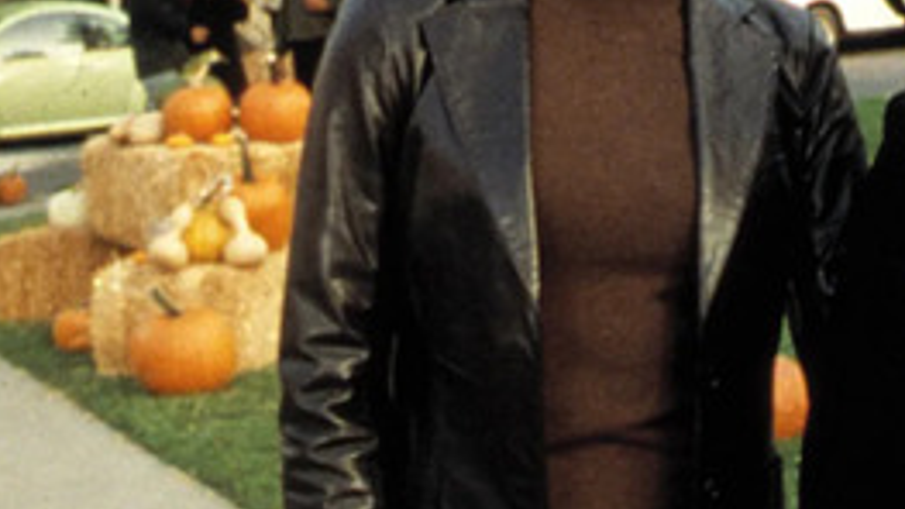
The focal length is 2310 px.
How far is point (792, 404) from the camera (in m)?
7.531
